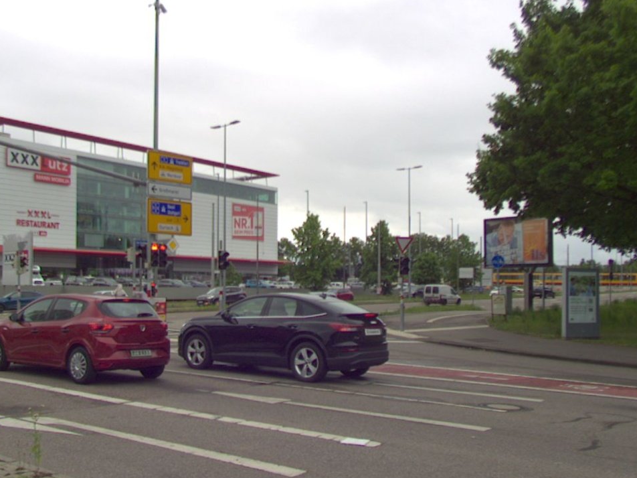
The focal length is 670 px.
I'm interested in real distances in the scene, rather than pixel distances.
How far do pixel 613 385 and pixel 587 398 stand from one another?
2.65 m

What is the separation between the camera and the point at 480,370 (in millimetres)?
15287

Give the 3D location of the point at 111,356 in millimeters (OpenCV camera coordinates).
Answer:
(-3321, 1822, 10323)

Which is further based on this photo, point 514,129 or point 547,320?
point 547,320

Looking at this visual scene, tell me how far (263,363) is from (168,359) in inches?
79.5

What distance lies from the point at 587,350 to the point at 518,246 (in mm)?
19067

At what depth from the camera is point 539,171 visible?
22643mm

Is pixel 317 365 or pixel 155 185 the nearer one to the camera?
pixel 317 365

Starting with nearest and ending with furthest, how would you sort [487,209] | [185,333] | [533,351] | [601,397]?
[601,397] < [185,333] < [533,351] < [487,209]

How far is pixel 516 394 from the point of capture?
11355 millimetres

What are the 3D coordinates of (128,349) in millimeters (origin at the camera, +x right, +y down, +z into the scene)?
(-3123, 1753, 10618)

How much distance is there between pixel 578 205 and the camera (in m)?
26.3

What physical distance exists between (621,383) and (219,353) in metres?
7.79

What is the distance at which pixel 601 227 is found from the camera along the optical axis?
2428 cm

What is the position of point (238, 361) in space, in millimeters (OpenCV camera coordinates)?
(-1583, 2334, 12894)

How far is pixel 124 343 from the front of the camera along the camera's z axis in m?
10.6

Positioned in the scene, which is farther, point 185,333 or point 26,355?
point 185,333

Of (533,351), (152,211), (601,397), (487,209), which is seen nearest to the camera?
(601,397)

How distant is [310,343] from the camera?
12.1 m

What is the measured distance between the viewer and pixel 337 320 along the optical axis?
11.9m

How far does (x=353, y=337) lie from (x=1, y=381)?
6064mm

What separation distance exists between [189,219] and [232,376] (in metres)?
12.2

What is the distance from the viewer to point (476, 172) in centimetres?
2686
